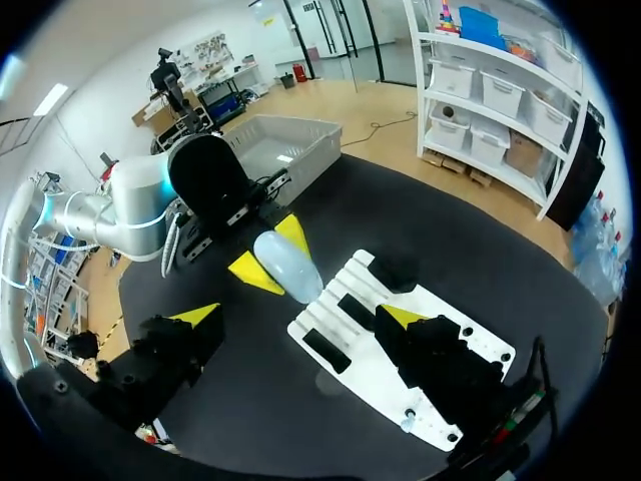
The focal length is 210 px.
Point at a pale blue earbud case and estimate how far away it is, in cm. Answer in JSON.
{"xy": [288, 269], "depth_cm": 12.3}
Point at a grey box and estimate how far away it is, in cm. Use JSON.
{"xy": [275, 150], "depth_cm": 55.0}
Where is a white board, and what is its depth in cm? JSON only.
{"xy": [371, 381], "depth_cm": 19.7}
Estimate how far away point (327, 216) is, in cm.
36.3
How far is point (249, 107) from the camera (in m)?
3.239
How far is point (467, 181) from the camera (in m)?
1.186
